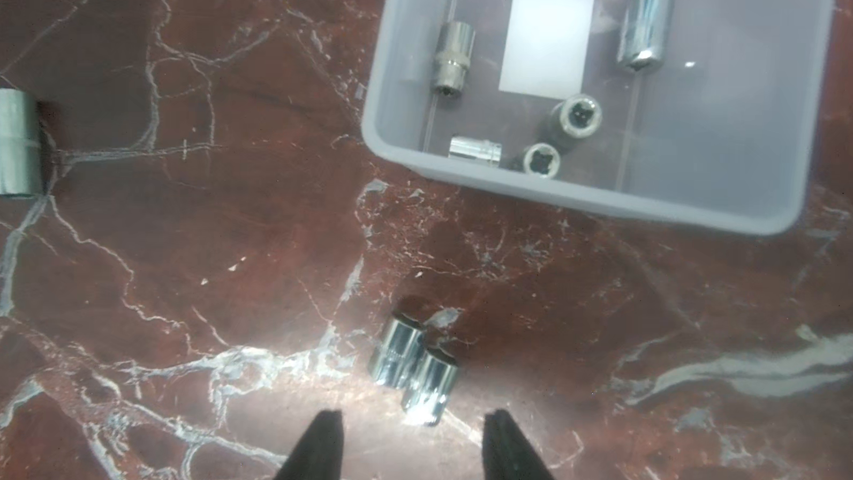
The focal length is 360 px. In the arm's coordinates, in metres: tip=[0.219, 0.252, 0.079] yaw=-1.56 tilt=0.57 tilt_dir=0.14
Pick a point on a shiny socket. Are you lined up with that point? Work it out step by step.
Shiny socket: at (650, 14)
Going straight down, the gripper lands at: (423, 370)
Offset right in the image ~ 0.091 m
Offset up in the image ~ 0.133 m
Image right, in the arm's axes = (cos(yaw), sin(yaw)) = (cos(-1.56), sin(-1.56)) = (0.011, -1.000)
Image up, in the arm's axes = (-sin(yaw), cos(yaw)) = (1.000, 0.011)
Move = offset right * image right + offset up * image up = 0.091 * (0.011, -1.000) + 0.133 * (1.000, 0.011) = (0.134, -0.090) m
New position = tip + move = (0.219, 0.252) + (0.134, -0.090) = (0.353, 0.162) m
Length of the move = sqrt(0.134**2 + (-0.090)**2) = 0.161 m
Lined up (within 0.02 m)? 0.161 >= 0.02, so no
